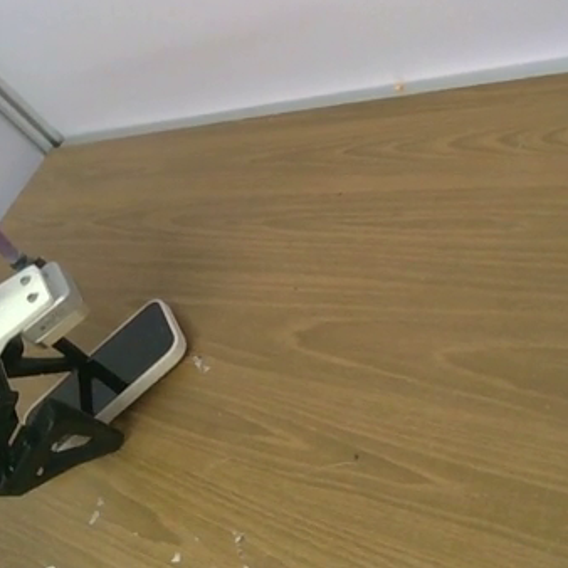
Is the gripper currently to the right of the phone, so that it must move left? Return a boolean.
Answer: true
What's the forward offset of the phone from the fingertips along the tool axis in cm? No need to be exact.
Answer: 35cm
